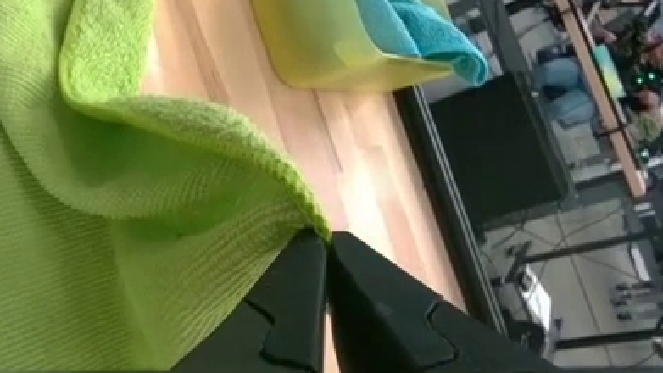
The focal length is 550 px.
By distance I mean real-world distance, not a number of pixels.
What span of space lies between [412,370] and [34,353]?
150 millimetres

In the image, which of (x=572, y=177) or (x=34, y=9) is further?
(x=572, y=177)

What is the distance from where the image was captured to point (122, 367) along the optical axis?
0.626 ft

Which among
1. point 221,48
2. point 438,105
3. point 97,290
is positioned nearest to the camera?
point 97,290

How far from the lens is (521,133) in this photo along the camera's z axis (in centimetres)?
244.0

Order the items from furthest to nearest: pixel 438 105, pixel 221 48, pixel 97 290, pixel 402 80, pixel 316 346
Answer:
pixel 438 105 > pixel 402 80 > pixel 221 48 > pixel 97 290 > pixel 316 346

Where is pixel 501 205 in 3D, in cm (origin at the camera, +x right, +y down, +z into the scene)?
(74.7, 8.3, 253.5)

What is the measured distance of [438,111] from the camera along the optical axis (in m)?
2.584

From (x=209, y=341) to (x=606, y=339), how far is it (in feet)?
11.042

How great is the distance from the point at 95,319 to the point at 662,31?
146.84 inches

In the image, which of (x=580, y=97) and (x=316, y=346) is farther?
(x=580, y=97)

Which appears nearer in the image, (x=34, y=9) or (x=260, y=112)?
(x=34, y=9)

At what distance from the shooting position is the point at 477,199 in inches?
101.34

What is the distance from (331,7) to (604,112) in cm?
264.6

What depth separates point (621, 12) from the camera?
2.938 metres

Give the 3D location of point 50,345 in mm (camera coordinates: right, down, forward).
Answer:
(-90, 51, 172)

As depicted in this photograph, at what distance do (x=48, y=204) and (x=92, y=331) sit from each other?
0.153 feet

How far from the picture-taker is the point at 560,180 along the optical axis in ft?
8.014

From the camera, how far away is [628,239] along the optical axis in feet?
9.448

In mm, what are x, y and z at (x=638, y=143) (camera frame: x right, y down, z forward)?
(1515, -218, 2855)

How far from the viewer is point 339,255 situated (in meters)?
0.094

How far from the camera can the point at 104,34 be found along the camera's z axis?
21.7 cm

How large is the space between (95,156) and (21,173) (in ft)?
0.085
